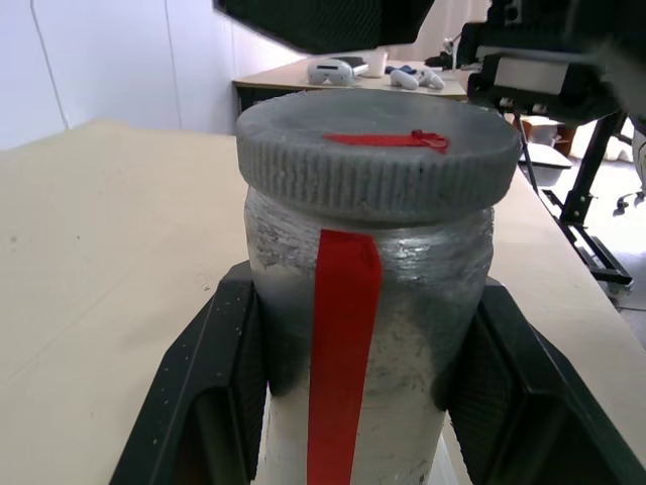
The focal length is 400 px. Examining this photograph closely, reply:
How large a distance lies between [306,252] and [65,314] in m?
0.302

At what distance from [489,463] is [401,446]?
1.6 cm

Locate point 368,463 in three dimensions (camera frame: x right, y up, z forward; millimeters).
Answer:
(9, -42, 76)

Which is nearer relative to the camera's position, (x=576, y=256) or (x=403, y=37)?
(x=403, y=37)

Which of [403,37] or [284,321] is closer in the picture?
[284,321]

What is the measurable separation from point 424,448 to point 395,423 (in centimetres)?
1.3

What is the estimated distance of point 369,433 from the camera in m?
0.072

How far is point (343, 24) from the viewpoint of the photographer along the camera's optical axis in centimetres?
10.2

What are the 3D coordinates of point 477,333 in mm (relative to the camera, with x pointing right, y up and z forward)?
(27, -16, 68)

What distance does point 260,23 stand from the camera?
0.285 feet

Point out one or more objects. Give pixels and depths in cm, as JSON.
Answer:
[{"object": "jar", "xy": [362, 302], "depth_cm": 5.9}]

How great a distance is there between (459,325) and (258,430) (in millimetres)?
41

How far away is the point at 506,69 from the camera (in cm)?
12.0

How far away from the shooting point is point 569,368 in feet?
0.201

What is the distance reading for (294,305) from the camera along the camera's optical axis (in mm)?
65

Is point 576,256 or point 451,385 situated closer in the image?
point 451,385

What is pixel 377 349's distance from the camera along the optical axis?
0.206 feet

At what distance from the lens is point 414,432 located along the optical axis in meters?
0.075
